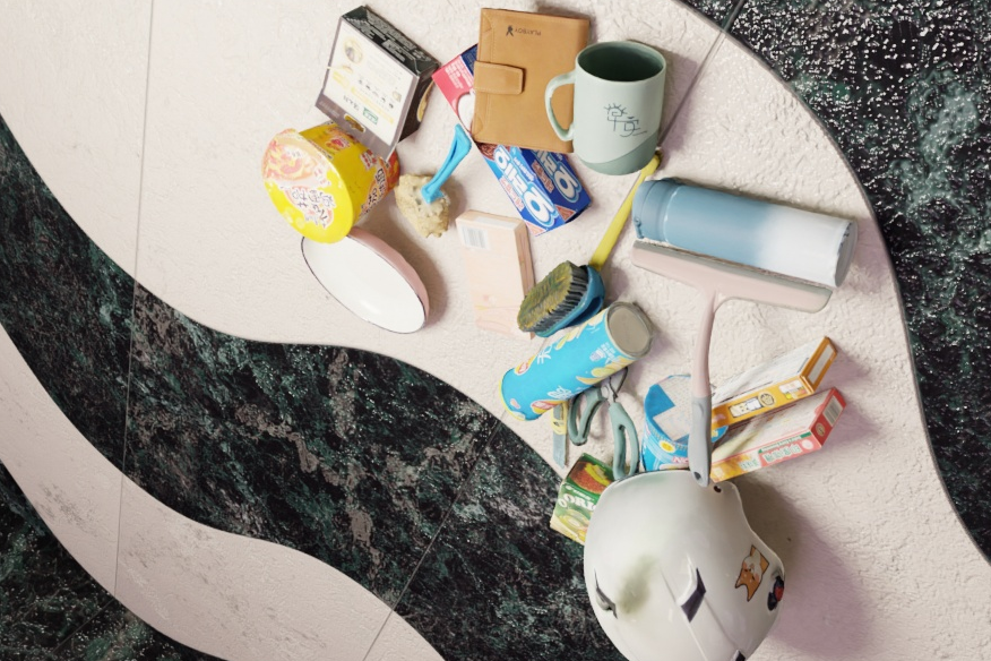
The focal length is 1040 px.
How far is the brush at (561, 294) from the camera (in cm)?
119.1
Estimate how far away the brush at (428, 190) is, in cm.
115.5
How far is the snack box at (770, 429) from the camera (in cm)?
112.9
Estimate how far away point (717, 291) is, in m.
1.056
